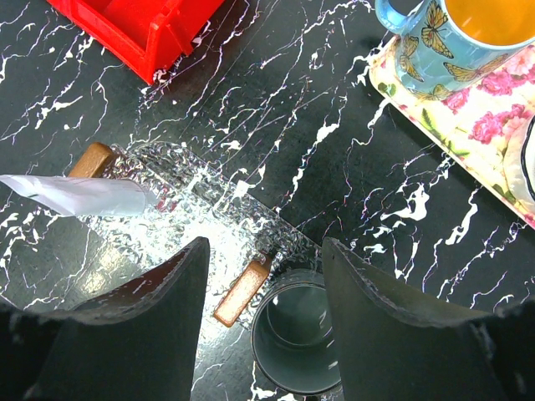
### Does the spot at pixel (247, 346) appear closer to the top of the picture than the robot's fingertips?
No

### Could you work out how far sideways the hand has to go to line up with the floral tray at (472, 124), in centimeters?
Right 21.7 cm

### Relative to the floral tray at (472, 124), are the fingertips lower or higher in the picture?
Lower

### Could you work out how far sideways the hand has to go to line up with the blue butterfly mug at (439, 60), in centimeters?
Right 14.3 cm

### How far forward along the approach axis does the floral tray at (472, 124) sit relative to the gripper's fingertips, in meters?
0.204 m

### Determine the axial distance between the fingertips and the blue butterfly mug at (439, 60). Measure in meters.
0.184 m

